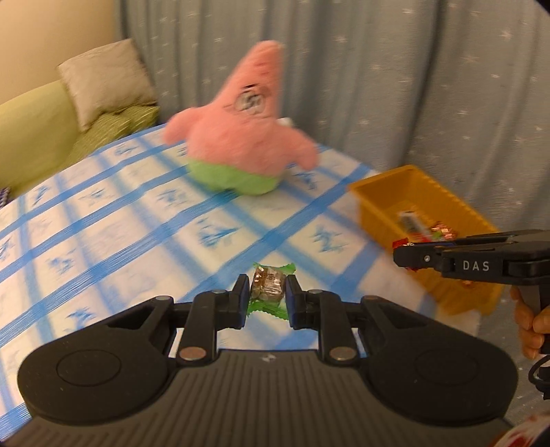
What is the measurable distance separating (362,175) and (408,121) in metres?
0.158

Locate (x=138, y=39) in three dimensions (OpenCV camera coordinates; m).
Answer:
(-0.680, -0.933, 0.973)

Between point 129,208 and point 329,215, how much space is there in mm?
331

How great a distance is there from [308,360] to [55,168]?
135.6cm

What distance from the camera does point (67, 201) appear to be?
0.378 metres

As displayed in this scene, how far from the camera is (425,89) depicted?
1.395ft

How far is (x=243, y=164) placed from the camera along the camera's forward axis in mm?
352

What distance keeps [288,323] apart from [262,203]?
0.206 meters

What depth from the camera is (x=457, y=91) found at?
0.382m

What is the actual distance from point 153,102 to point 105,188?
35.25 inches

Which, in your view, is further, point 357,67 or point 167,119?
point 167,119

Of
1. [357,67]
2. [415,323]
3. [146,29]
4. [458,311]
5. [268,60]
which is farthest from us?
[146,29]

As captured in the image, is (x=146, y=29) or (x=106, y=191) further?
(x=146, y=29)

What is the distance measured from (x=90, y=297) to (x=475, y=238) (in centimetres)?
43.3

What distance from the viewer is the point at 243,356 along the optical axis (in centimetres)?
5.9

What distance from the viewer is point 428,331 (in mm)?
61

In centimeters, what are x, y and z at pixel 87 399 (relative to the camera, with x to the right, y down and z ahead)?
(-4.0, 4.1, 3.5)

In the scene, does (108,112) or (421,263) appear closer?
(421,263)

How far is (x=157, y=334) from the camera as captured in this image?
0.071 m

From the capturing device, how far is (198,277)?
0.302 metres

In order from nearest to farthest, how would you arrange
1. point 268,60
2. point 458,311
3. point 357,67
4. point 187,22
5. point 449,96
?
point 458,311 → point 268,60 → point 449,96 → point 357,67 → point 187,22

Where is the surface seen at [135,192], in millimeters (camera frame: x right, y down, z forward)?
(-236, -44, 411)

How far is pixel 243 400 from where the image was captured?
4.4 cm
